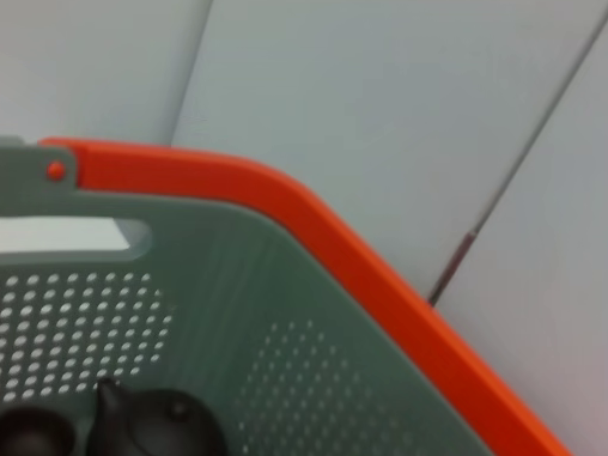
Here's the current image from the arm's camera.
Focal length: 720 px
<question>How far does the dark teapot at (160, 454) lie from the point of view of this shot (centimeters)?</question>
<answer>~40 centimeters.</answer>
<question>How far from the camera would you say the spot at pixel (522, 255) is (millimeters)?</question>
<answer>~387 millimeters.</answer>
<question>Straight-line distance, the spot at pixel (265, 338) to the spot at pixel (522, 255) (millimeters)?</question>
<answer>~153 millimeters.</answer>
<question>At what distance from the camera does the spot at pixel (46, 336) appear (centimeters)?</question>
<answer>~40 centimeters.</answer>
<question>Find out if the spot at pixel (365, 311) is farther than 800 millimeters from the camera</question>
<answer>Nope.</answer>
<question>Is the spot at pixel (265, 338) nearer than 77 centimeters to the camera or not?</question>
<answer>Yep.</answer>
